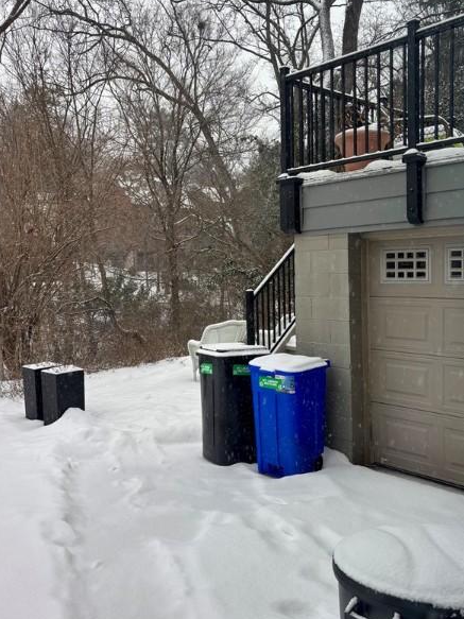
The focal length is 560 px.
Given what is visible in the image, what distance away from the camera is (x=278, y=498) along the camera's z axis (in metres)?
3.99

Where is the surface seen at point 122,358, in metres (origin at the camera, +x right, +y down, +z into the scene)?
(-2.74, 1.22, 13.96)

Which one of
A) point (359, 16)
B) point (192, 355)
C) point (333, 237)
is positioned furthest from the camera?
point (359, 16)

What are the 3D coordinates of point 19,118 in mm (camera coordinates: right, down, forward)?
(-4083, -3673, 10523)

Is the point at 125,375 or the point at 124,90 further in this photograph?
the point at 124,90

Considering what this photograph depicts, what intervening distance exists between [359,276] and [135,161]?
481 inches

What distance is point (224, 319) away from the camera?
53.0 feet

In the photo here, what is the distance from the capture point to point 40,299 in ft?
33.2

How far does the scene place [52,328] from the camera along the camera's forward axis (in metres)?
10.8

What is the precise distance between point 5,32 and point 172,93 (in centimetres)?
475

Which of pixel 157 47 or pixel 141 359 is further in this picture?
pixel 157 47

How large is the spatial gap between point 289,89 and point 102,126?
11.4 m

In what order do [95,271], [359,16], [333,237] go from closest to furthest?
[333,237]
[359,16]
[95,271]

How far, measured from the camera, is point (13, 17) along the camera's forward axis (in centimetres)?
1463

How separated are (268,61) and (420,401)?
1418 centimetres

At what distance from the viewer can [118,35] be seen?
15.7 m

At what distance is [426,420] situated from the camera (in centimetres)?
437

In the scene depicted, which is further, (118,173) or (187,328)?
(187,328)

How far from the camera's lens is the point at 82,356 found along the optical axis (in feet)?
43.1

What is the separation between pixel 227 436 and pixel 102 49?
14611 millimetres

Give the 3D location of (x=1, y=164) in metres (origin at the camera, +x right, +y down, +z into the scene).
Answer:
(-4.10, -2.59, 9.76)

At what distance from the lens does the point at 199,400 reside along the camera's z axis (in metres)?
6.74

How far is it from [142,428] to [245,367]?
1.48 meters
